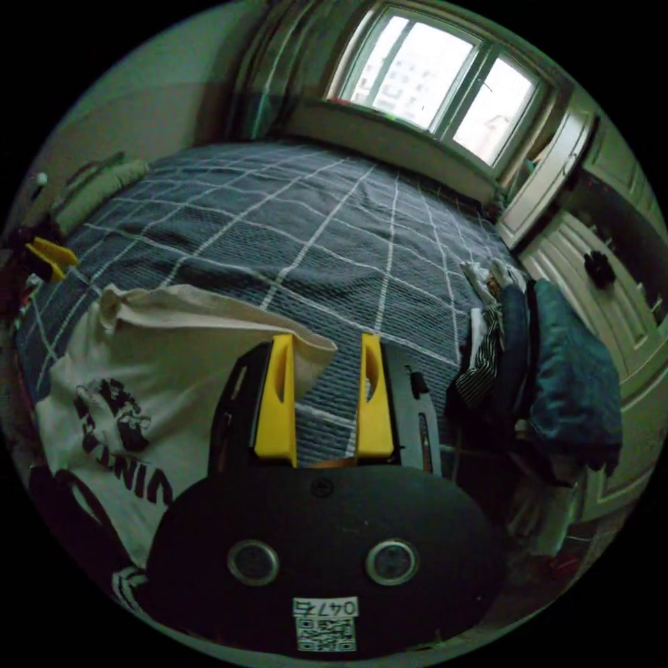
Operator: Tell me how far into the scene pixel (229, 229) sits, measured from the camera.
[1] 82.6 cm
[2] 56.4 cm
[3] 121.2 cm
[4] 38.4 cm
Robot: 4
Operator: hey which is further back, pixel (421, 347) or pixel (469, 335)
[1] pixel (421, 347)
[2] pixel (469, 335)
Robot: 2
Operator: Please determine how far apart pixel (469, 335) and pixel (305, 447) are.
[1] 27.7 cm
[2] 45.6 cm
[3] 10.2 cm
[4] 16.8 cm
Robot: 2
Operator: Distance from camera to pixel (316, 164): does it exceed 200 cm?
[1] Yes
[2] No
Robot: 2
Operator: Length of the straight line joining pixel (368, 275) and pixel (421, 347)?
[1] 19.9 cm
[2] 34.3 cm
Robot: 1
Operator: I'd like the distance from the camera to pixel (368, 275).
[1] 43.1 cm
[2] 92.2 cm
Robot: 1
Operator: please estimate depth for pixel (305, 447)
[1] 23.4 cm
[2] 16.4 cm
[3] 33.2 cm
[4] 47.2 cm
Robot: 1
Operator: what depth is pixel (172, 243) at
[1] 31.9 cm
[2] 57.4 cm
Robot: 1
